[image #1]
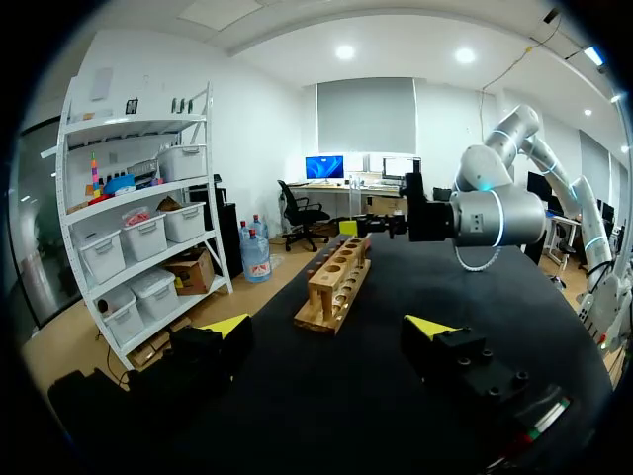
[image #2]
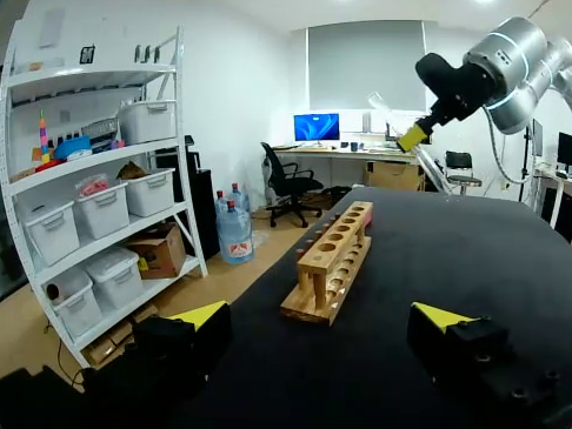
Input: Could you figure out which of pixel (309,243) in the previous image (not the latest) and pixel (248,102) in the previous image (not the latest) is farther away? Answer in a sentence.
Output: That's pixel (309,243) in the previous image (not the latest).
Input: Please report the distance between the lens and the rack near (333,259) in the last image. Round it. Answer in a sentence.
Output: The rack near (333,259) in the last image sits about 0.3 metres away.
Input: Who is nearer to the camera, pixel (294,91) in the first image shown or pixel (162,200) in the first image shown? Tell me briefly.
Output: Should be pixel (162,200) in the first image shown.
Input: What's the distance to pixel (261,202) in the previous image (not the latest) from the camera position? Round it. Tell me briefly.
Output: Maybe 2.6 metres.
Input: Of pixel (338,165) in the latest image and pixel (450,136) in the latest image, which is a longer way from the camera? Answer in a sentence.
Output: It would be pixel (338,165) in the latest image.
